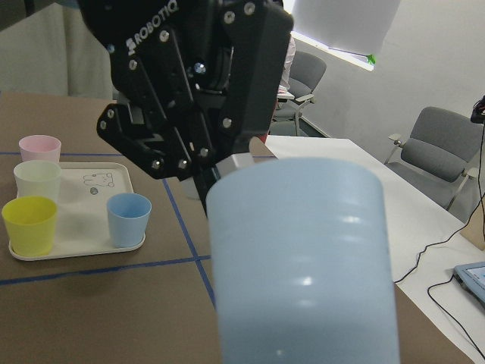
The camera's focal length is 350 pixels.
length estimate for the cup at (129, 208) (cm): 9.8
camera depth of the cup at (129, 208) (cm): 66.0
